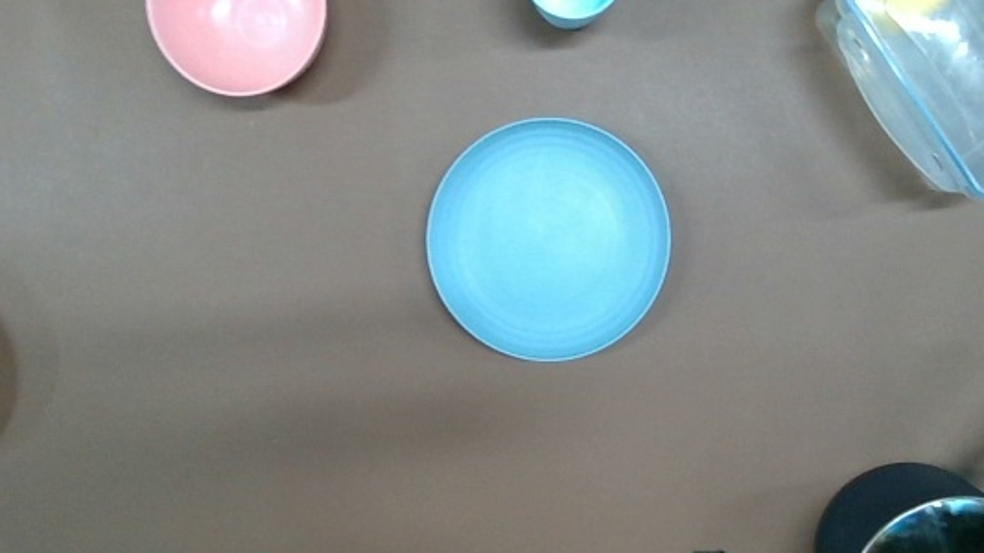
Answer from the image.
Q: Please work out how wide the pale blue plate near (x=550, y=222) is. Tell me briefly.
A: 20.2cm, roughly.
